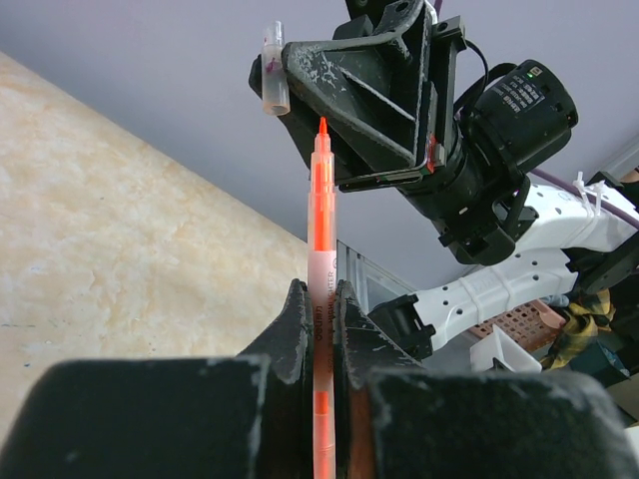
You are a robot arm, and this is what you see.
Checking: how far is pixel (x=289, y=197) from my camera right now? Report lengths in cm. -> 74.6
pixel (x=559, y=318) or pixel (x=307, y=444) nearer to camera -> pixel (x=307, y=444)
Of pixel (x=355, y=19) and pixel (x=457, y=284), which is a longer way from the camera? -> pixel (x=457, y=284)
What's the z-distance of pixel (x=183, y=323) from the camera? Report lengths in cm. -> 45.2
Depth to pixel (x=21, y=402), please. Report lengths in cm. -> 30.9
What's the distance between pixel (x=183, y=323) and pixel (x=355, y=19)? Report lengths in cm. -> 36.7
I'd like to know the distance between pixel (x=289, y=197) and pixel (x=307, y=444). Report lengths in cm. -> 69.7
